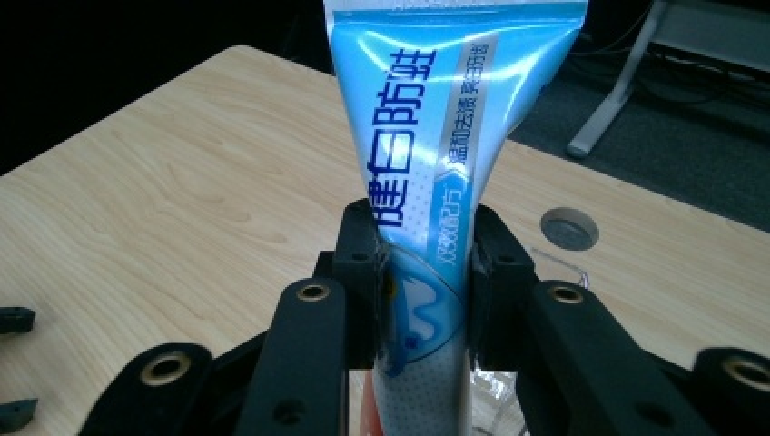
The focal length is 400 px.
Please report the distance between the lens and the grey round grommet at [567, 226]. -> 353 mm.
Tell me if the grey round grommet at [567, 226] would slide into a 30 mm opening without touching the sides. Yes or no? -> No.
